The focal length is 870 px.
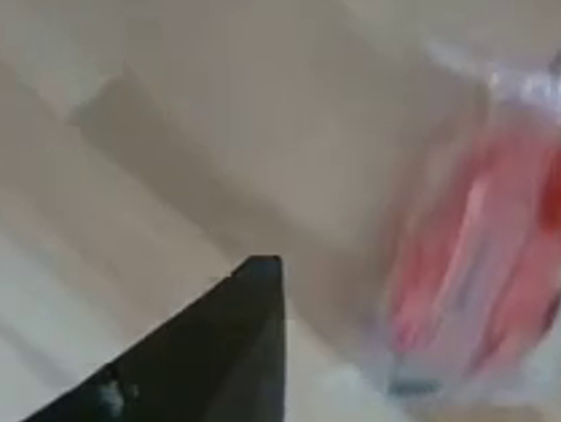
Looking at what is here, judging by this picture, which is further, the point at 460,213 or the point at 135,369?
the point at 460,213

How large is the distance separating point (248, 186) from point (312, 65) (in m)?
0.025

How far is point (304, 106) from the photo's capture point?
126 mm

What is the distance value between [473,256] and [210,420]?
3.02 inches

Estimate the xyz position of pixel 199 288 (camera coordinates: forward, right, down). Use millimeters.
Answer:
(155, -13, 13)

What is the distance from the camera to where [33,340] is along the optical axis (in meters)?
0.172

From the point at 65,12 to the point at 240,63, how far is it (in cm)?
2.5

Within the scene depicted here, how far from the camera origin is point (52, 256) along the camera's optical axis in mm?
156

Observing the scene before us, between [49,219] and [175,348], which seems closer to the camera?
[175,348]

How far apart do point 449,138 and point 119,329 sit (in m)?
0.074

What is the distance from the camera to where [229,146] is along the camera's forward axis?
0.133 m

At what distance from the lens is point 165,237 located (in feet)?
0.485

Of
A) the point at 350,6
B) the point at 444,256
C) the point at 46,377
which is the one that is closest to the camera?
the point at 350,6

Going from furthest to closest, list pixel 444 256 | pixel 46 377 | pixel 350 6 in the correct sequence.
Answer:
1. pixel 46 377
2. pixel 444 256
3. pixel 350 6

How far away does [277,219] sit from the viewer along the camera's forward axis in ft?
0.461

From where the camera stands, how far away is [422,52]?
11.6 centimetres

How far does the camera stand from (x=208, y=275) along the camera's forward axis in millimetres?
152

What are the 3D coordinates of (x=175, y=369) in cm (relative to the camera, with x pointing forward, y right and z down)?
(7.6, -0.9, 1.3)

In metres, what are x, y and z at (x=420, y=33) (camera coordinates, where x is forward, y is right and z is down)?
(0.114, 0.019, -0.024)

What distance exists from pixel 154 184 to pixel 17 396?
6.9cm

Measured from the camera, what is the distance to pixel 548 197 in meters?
0.127

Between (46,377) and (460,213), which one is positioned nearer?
(460,213)

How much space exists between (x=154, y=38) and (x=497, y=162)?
0.171 feet
